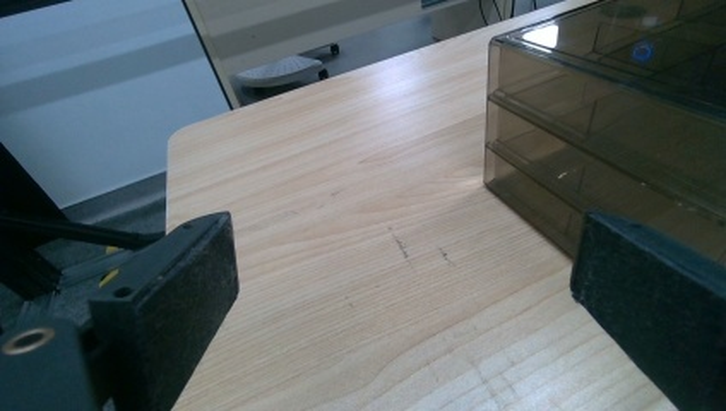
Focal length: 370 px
more distant: point 386,261 or point 656,156: point 386,261
straight-line distance point 345,302 to point 656,156 (centimetres): 16
deeper object, point 583,355 vs point 35,220: point 35,220
depth of point 411,43 (centimetres): 203
point 149,74 z-depth (centimetres): 116
camera range to point 345,302 (centimetres): 21
